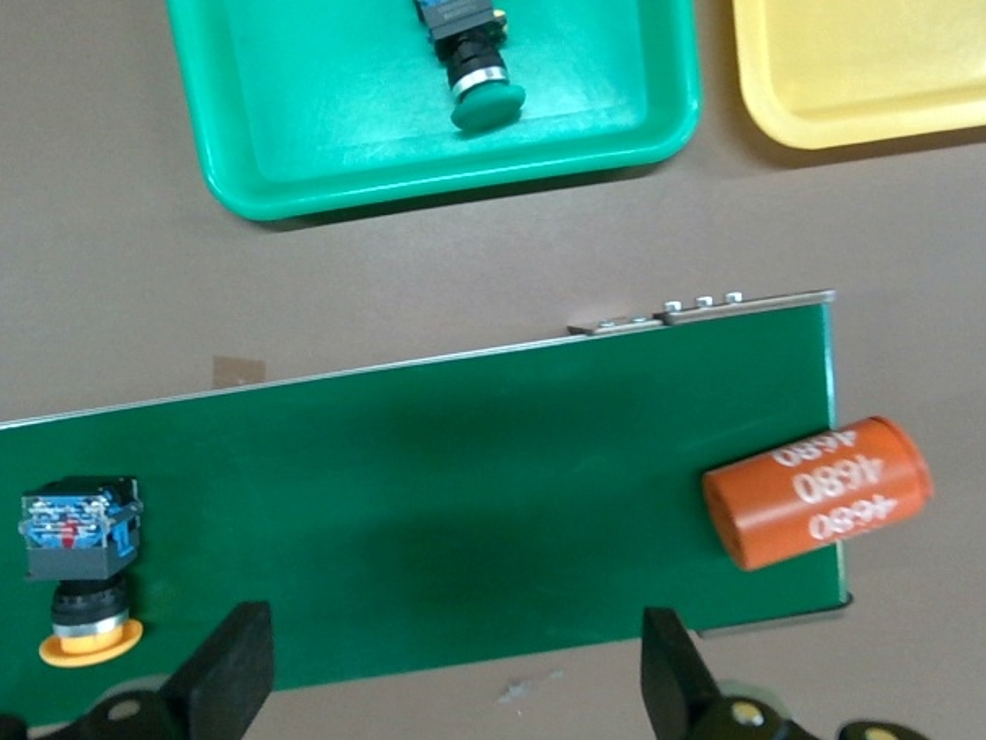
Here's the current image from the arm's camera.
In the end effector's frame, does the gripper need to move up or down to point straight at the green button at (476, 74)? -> up
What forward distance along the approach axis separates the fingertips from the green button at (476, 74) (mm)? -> 164
